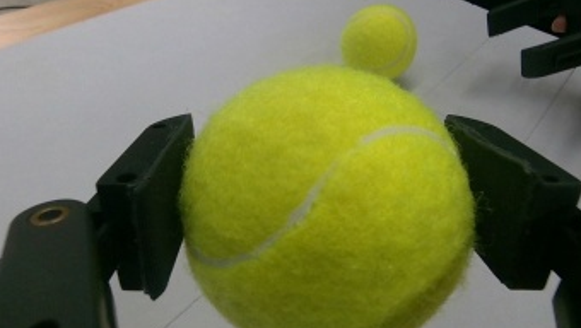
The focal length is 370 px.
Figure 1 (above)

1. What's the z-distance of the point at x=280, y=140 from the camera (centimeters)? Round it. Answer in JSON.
{"value_cm": 7}
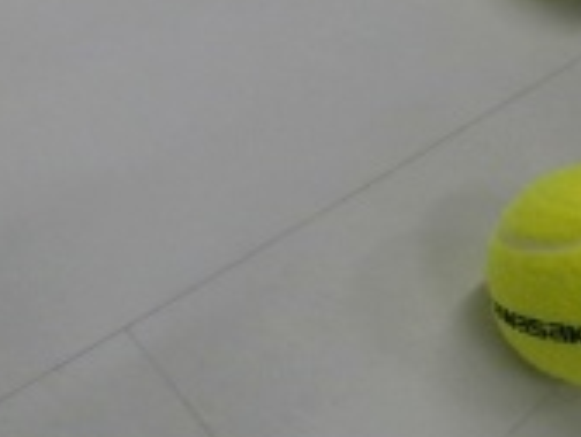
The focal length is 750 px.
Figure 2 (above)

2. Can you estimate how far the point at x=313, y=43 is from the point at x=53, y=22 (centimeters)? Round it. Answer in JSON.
{"value_cm": 11}
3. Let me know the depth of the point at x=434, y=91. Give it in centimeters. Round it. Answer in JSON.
{"value_cm": 32}
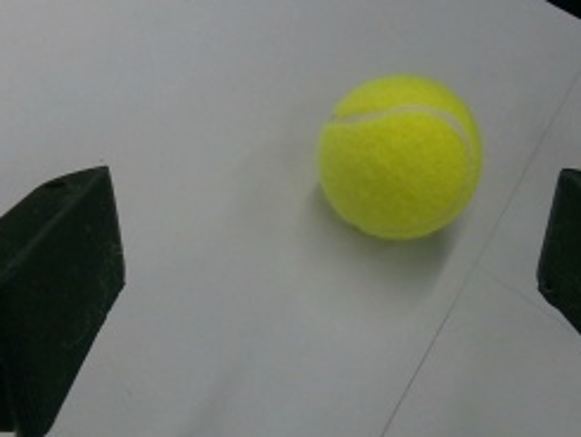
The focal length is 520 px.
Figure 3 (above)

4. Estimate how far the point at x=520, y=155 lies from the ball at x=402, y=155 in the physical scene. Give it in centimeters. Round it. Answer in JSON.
{"value_cm": 13}
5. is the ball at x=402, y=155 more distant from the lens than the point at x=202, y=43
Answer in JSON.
{"value": false}
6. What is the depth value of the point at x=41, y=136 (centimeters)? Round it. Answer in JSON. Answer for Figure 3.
{"value_cm": 23}
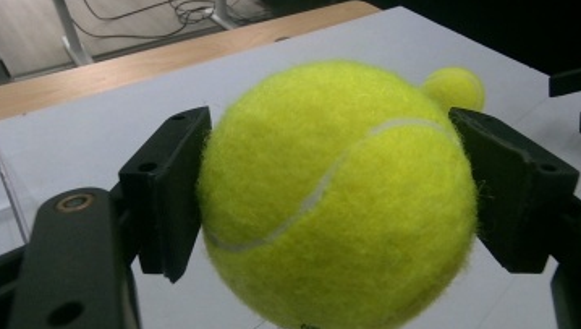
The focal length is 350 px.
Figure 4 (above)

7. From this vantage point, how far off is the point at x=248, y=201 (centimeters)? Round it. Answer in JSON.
{"value_cm": 8}
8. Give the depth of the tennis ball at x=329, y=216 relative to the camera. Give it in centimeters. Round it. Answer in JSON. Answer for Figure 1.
{"value_cm": 7}
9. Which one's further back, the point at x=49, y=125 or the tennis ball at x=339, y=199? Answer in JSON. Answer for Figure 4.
{"value": "point at x=49, y=125"}
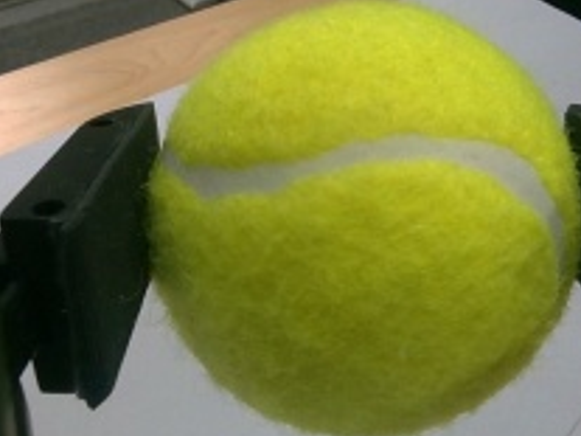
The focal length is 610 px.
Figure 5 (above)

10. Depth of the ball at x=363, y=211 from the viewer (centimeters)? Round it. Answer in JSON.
{"value_cm": 8}
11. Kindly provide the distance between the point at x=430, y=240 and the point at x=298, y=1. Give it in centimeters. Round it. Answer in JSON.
{"value_cm": 51}
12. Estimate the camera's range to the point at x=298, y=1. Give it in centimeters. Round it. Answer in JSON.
{"value_cm": 54}
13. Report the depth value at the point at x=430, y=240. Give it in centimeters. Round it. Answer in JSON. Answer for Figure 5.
{"value_cm": 8}
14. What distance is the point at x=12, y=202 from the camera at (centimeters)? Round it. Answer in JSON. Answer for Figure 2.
{"value_cm": 23}
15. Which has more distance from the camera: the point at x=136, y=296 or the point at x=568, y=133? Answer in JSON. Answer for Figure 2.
{"value": "point at x=568, y=133"}
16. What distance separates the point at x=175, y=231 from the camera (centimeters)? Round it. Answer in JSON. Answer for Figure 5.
{"value_cm": 9}
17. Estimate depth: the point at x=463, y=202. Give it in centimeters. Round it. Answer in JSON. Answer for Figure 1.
{"value_cm": 8}
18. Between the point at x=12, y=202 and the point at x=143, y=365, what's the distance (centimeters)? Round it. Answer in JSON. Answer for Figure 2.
{"value_cm": 7}
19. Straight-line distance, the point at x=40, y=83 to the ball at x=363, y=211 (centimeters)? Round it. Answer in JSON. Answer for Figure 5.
{"value_cm": 40}
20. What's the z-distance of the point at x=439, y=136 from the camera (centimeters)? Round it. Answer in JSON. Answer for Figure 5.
{"value_cm": 8}
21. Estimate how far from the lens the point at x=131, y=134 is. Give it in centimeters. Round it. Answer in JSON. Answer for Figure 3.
{"value_cm": 24}
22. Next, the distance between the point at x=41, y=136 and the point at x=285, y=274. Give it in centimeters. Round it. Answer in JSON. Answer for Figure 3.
{"value_cm": 12}
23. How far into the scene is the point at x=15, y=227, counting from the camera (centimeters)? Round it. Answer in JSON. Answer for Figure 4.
{"value_cm": 25}
